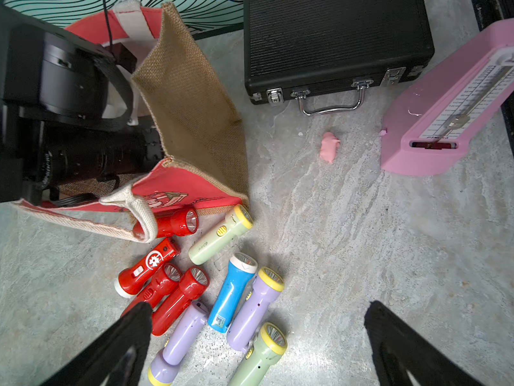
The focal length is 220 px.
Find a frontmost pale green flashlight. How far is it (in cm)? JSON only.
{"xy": [266, 351], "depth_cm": 31.8}
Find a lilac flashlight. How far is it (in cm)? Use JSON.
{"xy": [268, 284], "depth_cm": 33.3}
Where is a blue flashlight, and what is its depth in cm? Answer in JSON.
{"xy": [243, 264], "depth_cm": 34.5}
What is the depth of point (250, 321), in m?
0.340
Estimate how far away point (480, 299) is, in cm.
31.2
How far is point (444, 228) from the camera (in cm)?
33.7
